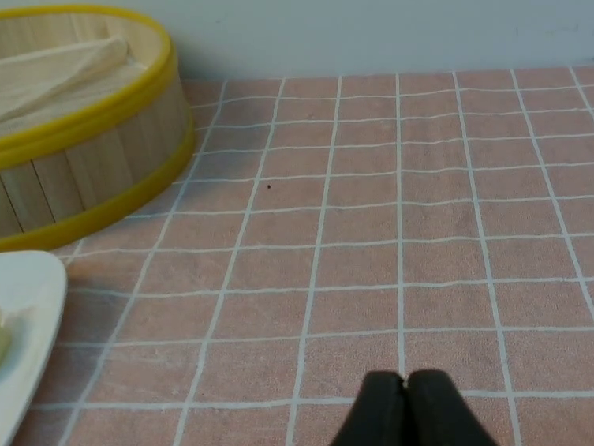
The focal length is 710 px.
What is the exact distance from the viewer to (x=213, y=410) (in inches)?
12.63

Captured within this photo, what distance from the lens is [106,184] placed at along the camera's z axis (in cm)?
45.0

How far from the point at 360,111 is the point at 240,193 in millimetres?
133

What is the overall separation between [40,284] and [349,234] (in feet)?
0.546

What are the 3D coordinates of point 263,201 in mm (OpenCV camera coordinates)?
(-21, -14, 462)

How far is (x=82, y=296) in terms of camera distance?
402 millimetres

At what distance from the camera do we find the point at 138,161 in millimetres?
464

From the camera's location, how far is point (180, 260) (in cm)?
41.9

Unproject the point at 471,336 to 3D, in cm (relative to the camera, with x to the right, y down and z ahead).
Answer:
(8.3, 5.5, 33.5)

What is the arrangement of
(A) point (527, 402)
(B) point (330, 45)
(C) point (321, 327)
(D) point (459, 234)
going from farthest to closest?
(B) point (330, 45), (D) point (459, 234), (C) point (321, 327), (A) point (527, 402)

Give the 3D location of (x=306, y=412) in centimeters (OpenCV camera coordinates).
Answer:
(0.4, 8.3, 31.2)

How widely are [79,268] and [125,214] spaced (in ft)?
0.177

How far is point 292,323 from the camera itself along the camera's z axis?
0.361 metres

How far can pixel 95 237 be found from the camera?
0.449m

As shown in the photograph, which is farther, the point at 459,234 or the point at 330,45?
the point at 330,45

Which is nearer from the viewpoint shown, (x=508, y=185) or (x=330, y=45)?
(x=508, y=185)

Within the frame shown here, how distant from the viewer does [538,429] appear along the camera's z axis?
285mm

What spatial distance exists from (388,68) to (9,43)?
12.22 inches

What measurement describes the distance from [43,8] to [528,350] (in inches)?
18.97

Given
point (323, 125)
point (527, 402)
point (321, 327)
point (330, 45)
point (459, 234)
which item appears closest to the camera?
point (527, 402)

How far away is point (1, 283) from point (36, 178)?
0.063 meters

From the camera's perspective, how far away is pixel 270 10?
59.0 centimetres

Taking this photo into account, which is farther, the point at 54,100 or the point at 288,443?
the point at 54,100
